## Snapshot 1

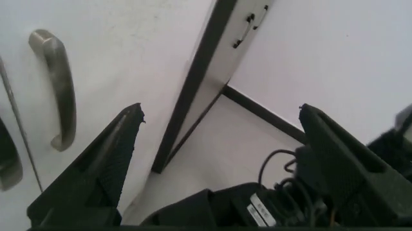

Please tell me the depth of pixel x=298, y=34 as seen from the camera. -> 30.8 inches
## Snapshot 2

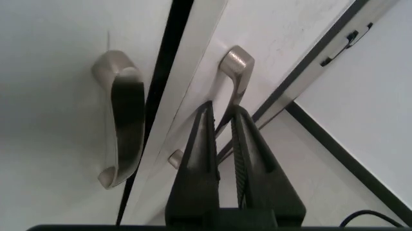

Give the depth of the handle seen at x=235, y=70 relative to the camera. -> 4.1 inches
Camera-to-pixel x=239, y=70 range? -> 4.0 inches
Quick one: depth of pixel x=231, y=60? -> 4.1 inches
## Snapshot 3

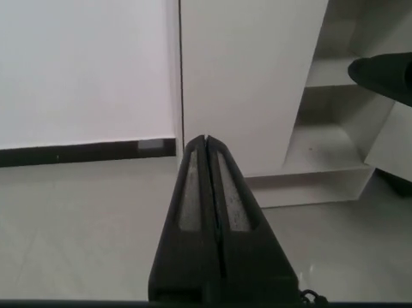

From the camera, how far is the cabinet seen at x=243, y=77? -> 17.2 inches
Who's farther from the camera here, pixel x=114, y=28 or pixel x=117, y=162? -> pixel x=117, y=162
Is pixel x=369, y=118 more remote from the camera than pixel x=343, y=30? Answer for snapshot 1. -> yes
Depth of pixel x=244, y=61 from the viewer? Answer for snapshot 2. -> 4.1 inches
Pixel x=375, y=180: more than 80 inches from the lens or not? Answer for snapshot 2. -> no
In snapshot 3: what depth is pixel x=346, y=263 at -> 23.4 inches
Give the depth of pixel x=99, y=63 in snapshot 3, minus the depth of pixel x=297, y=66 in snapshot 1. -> -10.3 inches
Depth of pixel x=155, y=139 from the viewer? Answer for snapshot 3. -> 28.8 inches
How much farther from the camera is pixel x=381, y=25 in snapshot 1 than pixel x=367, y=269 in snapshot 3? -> 4.6 inches
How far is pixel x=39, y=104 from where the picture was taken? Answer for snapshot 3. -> 24.6 inches
